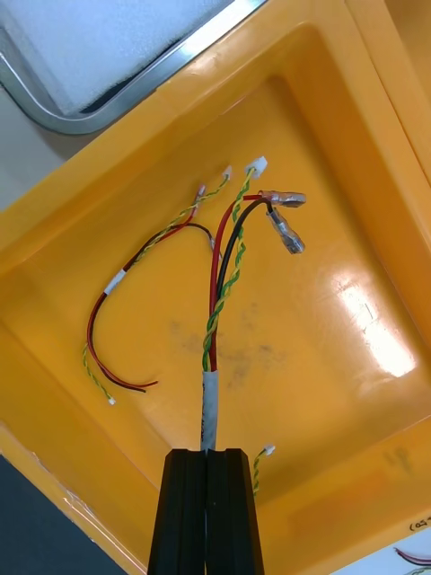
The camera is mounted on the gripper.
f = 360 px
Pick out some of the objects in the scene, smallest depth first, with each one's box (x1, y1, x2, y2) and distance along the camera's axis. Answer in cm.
1. metal tray: [0, 0, 266, 135], 19.7 cm
2. yellow plastic tray: [0, 0, 431, 575], 28.4 cm

